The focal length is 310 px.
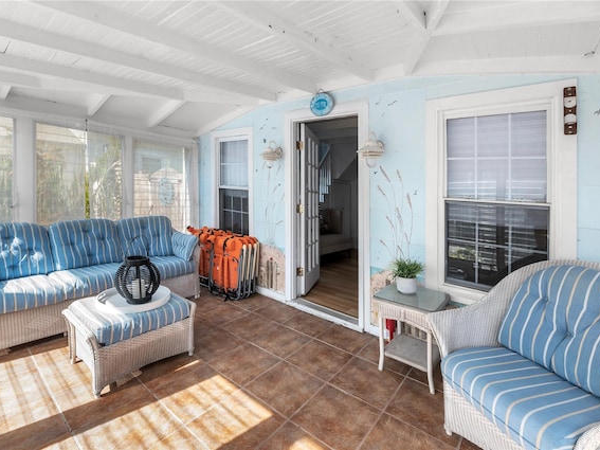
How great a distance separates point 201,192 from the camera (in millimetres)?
5186

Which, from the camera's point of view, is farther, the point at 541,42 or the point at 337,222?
the point at 337,222

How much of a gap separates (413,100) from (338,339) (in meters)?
2.32

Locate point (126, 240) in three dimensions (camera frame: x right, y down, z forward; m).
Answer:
(-2.17, 0.20, 3.84)

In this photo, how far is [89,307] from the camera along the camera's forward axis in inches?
94.3

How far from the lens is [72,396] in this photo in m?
2.07

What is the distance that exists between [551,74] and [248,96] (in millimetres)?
2838

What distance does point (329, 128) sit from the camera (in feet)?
17.4

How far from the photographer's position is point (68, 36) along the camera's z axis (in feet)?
7.41

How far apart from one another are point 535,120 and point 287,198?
8.02 feet

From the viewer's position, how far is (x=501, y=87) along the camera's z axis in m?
2.38

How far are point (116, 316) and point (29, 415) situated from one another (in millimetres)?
708

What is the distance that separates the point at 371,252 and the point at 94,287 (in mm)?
2770

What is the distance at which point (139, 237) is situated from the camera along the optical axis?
3.94 meters

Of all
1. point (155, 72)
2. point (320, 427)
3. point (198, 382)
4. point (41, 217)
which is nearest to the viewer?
point (320, 427)

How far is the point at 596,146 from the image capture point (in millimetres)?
2084

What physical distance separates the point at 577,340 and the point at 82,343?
309cm

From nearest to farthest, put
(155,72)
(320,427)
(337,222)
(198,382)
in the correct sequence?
(320,427) < (198,382) < (155,72) < (337,222)

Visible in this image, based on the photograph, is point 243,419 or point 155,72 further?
point 155,72

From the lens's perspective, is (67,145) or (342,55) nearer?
(342,55)

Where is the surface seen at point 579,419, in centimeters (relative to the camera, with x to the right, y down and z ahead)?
(114, 79, 129)

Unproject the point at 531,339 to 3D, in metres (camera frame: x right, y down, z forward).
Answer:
(1.31, 0.65, 1.79)

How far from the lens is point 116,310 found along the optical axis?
230cm
